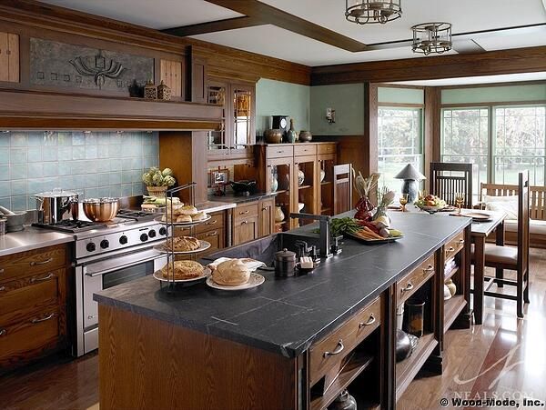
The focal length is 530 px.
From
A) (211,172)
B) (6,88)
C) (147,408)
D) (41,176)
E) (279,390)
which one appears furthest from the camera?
(211,172)

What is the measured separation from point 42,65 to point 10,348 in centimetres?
191

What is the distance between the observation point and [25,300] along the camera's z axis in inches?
134

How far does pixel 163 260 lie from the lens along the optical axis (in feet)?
14.5

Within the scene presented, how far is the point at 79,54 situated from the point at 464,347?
3574mm

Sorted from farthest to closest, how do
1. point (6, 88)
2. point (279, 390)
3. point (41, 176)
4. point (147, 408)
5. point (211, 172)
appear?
point (211, 172) > point (41, 176) > point (6, 88) > point (147, 408) > point (279, 390)

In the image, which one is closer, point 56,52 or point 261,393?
point 261,393

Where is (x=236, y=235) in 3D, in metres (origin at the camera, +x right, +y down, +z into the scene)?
(-0.37, 0.30, 5.33)

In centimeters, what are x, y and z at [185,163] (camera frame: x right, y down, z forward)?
(-84, -40, 503)

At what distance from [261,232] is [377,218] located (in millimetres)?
2512

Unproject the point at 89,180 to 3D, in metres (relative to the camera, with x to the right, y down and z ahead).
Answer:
(-1.57, -0.21, 4.52)

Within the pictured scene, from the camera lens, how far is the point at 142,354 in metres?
2.02

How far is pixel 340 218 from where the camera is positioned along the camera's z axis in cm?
356

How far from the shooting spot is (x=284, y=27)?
4.60 meters

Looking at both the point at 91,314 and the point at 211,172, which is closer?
the point at 91,314

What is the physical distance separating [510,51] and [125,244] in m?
4.67

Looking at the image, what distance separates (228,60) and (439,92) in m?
4.24

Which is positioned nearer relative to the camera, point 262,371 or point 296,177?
point 262,371

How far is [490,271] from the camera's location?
236 inches

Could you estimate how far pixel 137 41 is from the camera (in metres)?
4.31

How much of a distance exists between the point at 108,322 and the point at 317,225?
1884 mm

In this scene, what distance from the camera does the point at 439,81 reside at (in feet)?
25.8

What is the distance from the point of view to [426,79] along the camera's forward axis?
6.52 m
